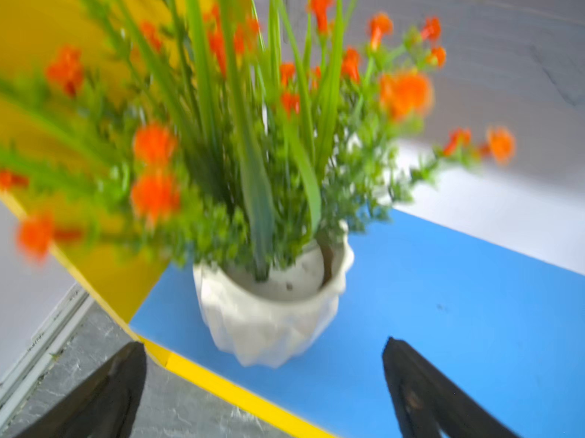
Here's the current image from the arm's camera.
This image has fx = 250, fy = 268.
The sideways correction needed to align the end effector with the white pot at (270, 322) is five millimetres right.
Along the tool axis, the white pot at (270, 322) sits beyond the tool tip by twenty-one millimetres.
